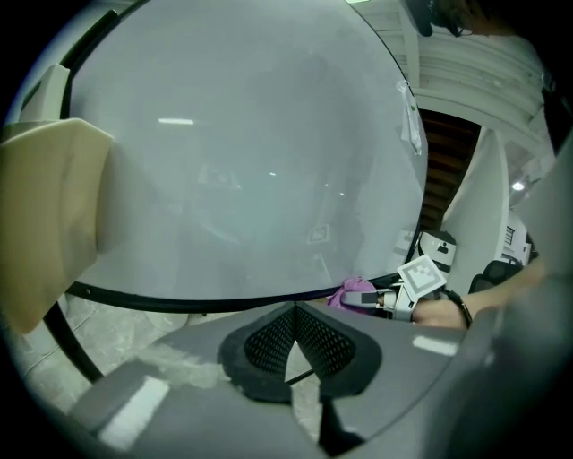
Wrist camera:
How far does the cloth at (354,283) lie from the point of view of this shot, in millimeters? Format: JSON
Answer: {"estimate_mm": 276}
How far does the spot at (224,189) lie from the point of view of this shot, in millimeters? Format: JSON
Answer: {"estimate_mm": 163}
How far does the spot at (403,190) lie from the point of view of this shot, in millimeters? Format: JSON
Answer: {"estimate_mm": 392}
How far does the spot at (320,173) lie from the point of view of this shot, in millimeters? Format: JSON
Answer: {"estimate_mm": 219}
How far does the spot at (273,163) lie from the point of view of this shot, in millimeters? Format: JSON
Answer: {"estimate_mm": 180}
